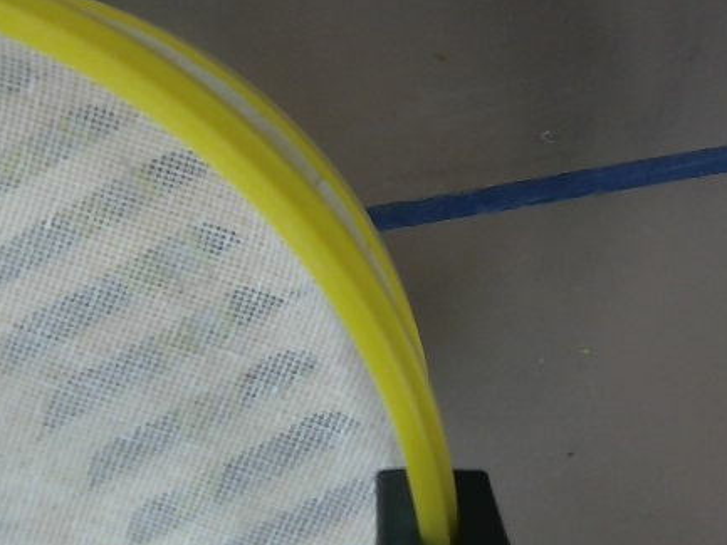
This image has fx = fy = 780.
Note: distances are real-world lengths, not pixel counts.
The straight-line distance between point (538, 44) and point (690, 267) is 4 inches.
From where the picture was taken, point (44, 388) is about 6 inches away.
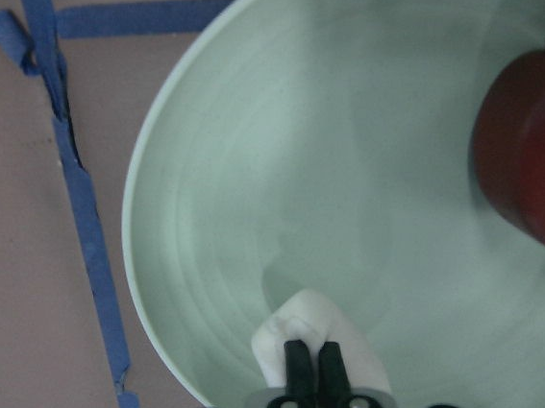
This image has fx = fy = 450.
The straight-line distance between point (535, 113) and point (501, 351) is 5 inches.
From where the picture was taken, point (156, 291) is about 6 inches away.
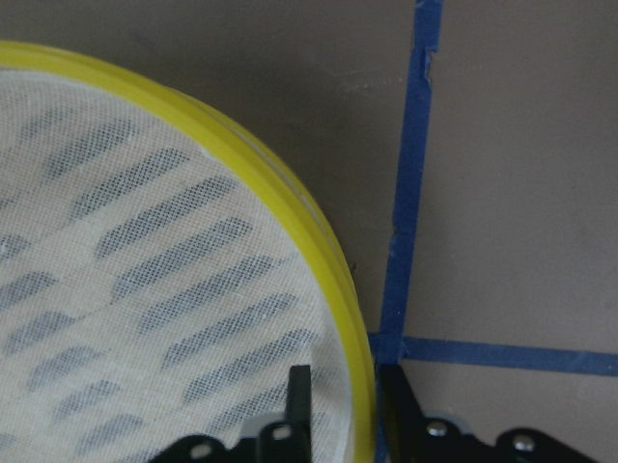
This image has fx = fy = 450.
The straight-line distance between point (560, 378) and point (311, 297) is 5 inches.
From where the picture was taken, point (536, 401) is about 8 inches away.
